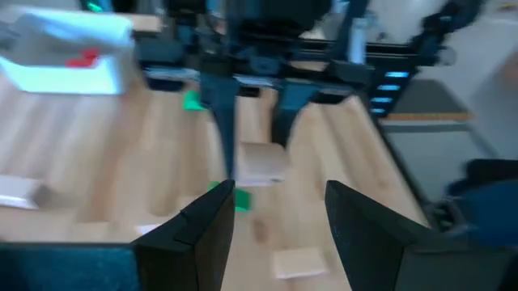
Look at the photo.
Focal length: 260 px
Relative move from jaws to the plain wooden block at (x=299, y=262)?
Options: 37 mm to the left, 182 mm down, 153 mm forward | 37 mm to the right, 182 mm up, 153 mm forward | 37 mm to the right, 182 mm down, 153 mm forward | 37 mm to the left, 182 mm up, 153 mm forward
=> 37 mm to the right, 182 mm down, 153 mm forward
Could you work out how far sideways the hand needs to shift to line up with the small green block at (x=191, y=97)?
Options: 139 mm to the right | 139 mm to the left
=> 139 mm to the left
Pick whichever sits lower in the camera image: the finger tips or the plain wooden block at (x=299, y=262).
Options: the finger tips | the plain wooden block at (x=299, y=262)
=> the plain wooden block at (x=299, y=262)
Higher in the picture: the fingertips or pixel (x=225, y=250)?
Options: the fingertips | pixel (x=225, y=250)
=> the fingertips
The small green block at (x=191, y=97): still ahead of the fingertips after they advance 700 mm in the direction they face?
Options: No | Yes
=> No
